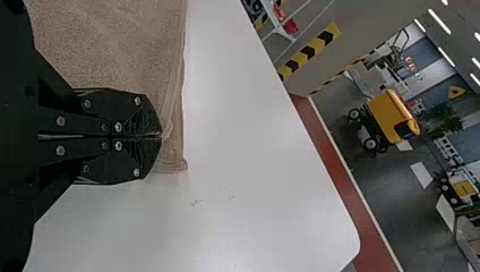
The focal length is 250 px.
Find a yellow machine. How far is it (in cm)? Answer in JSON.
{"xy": [388, 125], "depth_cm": 351.2}
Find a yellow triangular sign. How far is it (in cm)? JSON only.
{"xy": [455, 91], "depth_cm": 316.8}
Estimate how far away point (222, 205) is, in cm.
26.6
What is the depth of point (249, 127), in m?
0.377
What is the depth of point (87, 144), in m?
0.135
